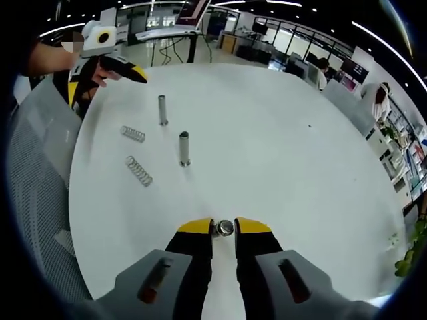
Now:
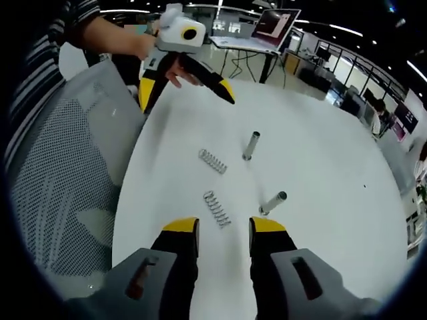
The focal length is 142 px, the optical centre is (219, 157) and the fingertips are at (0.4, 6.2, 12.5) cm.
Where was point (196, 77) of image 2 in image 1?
[115, 72]
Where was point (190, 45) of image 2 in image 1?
[105, 46]
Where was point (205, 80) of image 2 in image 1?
[121, 71]
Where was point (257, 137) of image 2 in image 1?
[163, 99]
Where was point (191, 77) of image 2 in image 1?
[111, 73]
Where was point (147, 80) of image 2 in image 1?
[72, 83]
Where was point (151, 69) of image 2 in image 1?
[75, 75]
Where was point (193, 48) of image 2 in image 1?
[108, 48]
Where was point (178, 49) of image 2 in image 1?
[97, 53]
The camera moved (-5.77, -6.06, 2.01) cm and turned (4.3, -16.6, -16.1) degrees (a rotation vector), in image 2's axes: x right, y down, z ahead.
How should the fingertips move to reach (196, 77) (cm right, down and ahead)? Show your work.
Match in image 1: (115, 72)
Lens distortion: too large to triangulate
Depth by eye ≈ 23.8 cm
Right of the camera ≈ -4.4 cm
Down from the camera ≈ -15.4 cm
From the fingertips = (right, down, depth) − fingertips = (-4.4, -15.4, 23.8) − (0.4, 6.2, 12.5) = (-4.8, -21.6, 11.3) cm
Between the fingers? no
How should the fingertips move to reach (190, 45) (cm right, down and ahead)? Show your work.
Match in image 1: (105, 46)
Lens distortion: too large to triangulate
Depth by eye ≈ 18.0 cm
Right of the camera ≈ -4.9 cm
Down from the camera ≈ -19.2 cm
From the fingertips = (right, down, depth) − fingertips = (-4.9, -19.2, 18.0) − (0.4, 6.2, 12.5) = (-5.3, -25.4, 5.5) cm
Between the fingers? no
